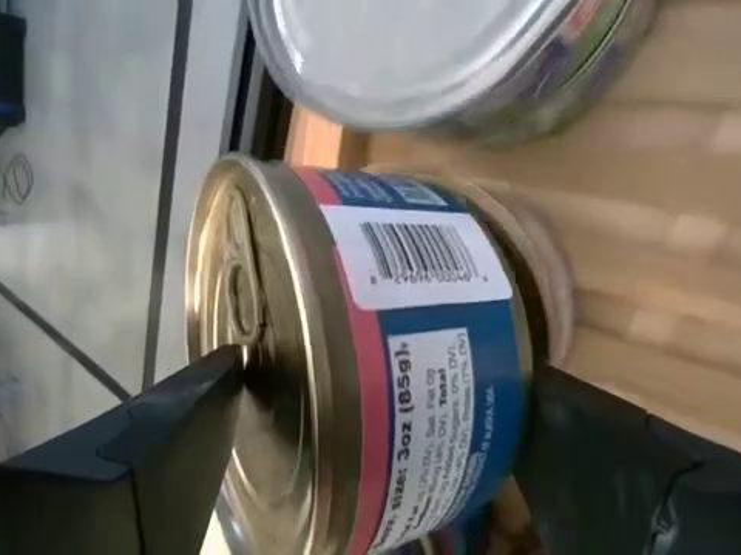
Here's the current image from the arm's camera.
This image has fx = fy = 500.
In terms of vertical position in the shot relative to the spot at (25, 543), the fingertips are further up.
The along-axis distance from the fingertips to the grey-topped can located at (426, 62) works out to 0.013 metres.
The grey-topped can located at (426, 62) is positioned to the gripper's right.
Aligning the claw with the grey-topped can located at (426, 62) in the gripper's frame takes 0.011 metres right and 0.063 metres up.
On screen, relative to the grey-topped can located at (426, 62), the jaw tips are lower.
